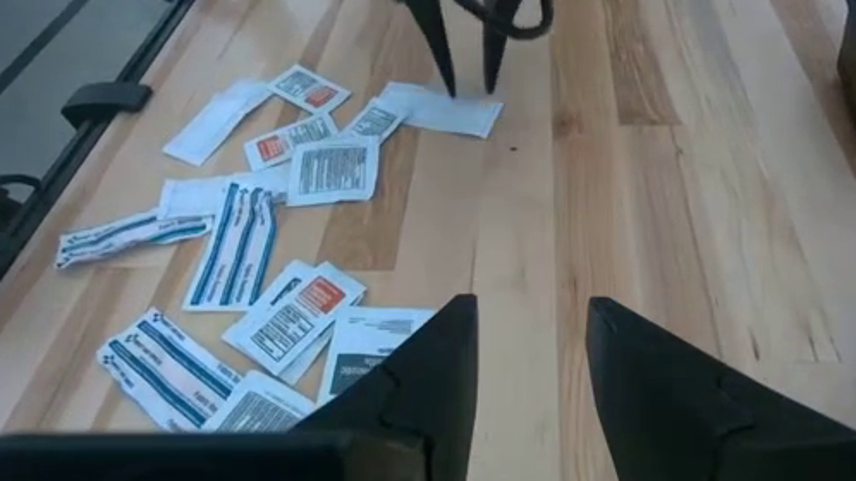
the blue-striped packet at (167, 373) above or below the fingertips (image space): Below.
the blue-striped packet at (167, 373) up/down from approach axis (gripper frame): Down by 0.114 meters.
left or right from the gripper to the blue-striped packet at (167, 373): Left.
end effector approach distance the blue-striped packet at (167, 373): 0.137 meters.
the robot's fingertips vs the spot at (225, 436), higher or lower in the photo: Higher.
